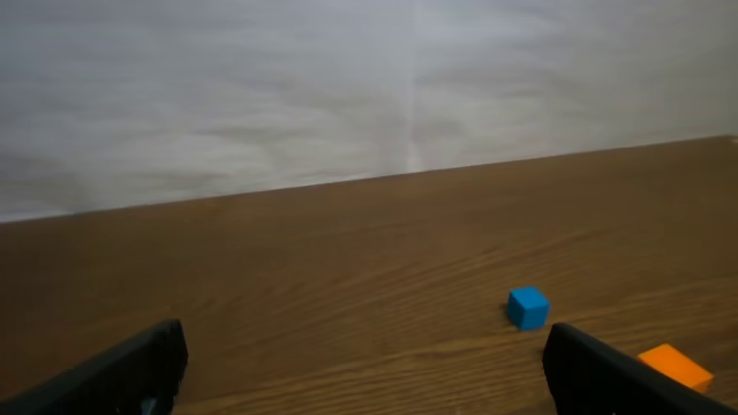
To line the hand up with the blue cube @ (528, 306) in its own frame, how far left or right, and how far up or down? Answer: right 13.9cm, down 15.5cm
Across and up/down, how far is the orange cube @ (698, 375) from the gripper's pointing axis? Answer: right 24.2cm, down 15.9cm
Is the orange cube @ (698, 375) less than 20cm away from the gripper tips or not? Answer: no
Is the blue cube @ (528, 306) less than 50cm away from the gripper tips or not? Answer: yes
